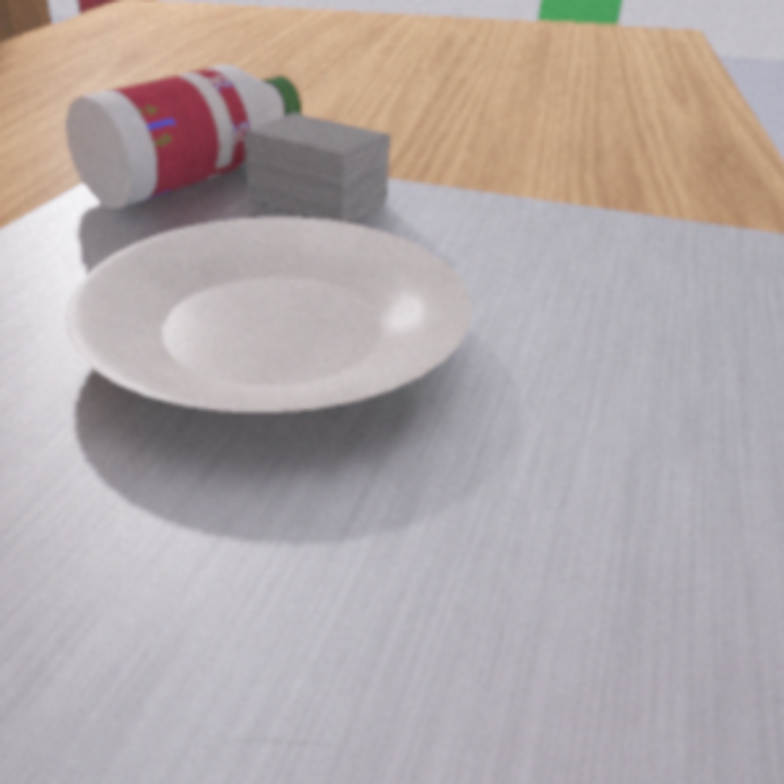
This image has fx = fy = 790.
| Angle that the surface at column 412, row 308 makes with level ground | 23° |
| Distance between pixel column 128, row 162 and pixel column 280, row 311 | 127 mm |
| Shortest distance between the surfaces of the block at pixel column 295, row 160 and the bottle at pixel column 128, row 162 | 17 mm |
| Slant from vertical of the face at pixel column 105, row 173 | 0° |
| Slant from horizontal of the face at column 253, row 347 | 0° |
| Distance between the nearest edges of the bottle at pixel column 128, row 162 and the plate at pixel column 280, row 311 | 58 mm |
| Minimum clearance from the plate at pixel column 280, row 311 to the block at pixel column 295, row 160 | 30 mm |
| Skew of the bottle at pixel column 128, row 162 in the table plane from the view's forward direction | 36° |
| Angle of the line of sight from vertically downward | 56° |
